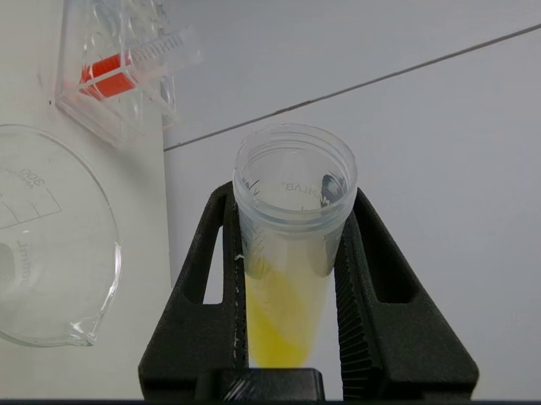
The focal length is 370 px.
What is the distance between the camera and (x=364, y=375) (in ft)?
0.246

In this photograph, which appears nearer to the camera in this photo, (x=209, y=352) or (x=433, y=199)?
(x=209, y=352)

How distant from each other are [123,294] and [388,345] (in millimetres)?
294

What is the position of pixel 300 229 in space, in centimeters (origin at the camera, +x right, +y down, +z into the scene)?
(0.8, 0.7, 9.6)

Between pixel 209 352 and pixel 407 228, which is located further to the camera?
pixel 407 228

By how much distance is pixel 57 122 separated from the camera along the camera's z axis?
0.293 m

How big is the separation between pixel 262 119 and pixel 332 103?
86 millimetres

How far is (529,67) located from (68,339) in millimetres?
458

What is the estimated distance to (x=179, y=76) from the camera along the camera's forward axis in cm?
51.7

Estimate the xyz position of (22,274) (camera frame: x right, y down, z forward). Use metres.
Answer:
(-0.151, 0.044, 0.215)

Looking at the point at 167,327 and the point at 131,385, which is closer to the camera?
the point at 167,327

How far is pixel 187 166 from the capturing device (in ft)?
1.516

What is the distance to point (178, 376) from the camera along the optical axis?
0.217 ft

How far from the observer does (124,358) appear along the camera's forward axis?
29.7 centimetres

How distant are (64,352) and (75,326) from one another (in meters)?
0.139

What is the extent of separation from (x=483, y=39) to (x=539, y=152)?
0.460 feet

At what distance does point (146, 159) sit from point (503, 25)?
16.42 inches

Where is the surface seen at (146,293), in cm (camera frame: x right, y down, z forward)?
(-12.2, 9.0, 35.2)

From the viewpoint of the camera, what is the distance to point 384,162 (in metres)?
0.393

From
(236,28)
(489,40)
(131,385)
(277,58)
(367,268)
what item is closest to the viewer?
(367,268)

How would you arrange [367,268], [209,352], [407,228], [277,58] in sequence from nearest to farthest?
[209,352] → [367,268] → [407,228] → [277,58]

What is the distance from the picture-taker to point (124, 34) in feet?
1.341

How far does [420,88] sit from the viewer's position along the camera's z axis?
0.409 m
